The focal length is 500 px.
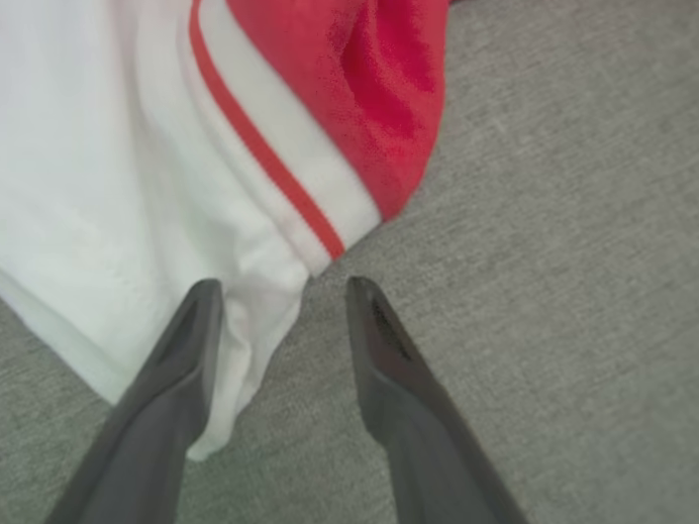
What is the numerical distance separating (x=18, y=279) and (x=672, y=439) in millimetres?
154

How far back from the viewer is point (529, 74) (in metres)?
0.13

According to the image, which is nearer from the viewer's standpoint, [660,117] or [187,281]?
[187,281]

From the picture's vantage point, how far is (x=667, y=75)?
0.14 m

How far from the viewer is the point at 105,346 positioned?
10.1 centimetres

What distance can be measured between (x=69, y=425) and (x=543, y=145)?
0.13m

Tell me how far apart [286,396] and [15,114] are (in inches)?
3.56

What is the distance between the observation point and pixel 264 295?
105 millimetres

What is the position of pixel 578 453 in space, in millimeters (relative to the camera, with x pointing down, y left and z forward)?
(43, -51, 120)

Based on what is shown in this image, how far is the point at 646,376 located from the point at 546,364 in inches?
0.97

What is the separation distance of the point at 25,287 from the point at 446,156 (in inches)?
4.04

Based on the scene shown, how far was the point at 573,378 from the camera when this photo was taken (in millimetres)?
122

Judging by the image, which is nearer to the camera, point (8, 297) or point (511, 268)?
point (8, 297)

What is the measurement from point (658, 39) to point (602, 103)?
2.6 cm

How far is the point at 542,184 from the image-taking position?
0.417ft

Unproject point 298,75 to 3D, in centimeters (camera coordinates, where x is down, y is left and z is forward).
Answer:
(-4.1, 1.1, 10.6)

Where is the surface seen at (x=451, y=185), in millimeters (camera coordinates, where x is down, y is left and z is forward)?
(-18, -23, 122)

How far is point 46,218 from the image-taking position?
0.334 ft

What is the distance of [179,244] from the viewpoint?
106 mm

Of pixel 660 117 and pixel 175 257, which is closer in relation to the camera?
pixel 175 257

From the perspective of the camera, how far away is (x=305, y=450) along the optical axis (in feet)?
0.35
